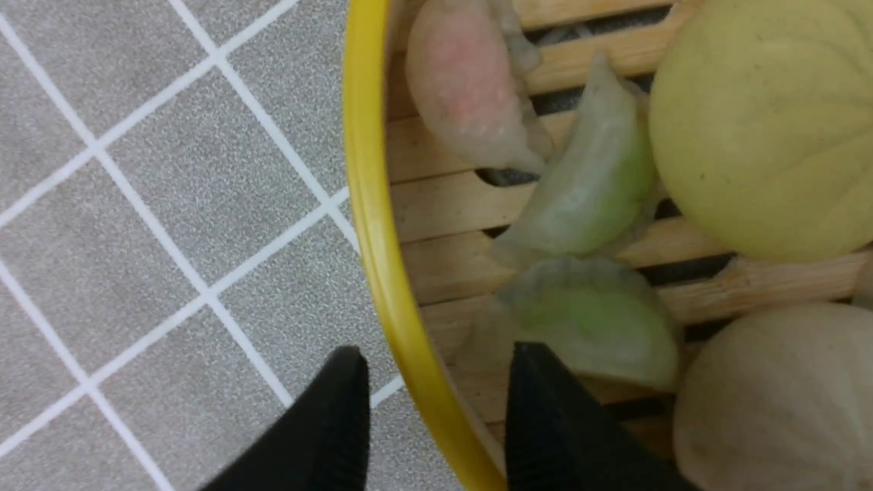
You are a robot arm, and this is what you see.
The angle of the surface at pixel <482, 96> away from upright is 81°.
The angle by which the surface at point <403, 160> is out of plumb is 85°.
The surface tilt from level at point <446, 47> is 21°.
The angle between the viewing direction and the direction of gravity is 4°.
